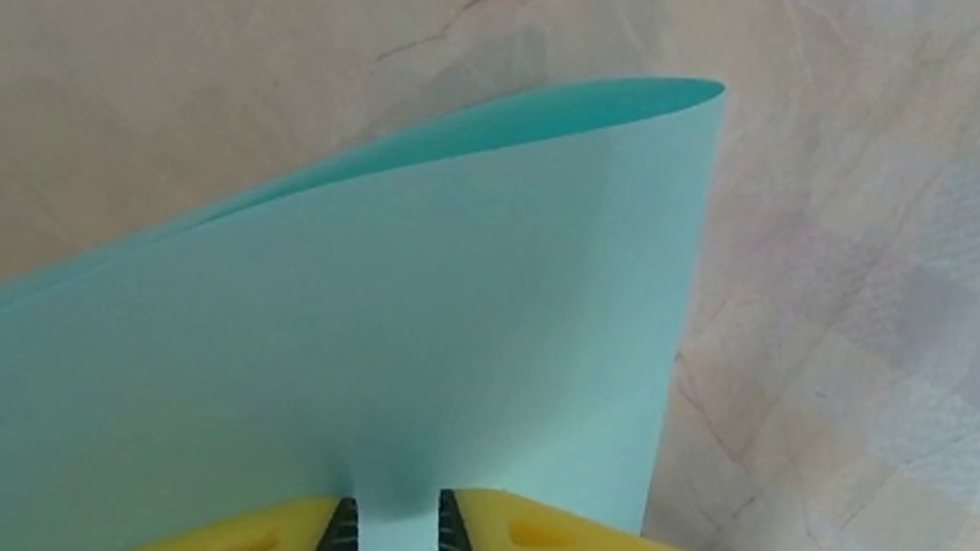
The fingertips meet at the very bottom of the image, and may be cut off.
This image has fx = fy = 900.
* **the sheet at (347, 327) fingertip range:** 1 inch
